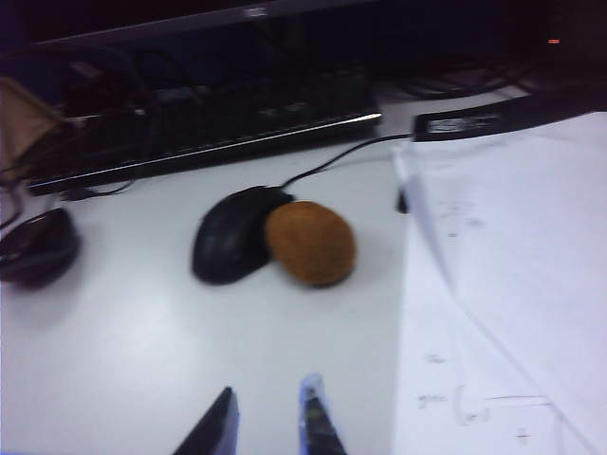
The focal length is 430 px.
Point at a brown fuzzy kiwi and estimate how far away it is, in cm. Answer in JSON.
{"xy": [310, 239], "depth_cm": 29.1}
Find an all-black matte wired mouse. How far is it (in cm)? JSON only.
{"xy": [230, 248], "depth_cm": 33.1}
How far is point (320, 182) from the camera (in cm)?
43.6
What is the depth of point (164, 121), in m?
0.54
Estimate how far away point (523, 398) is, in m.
0.22
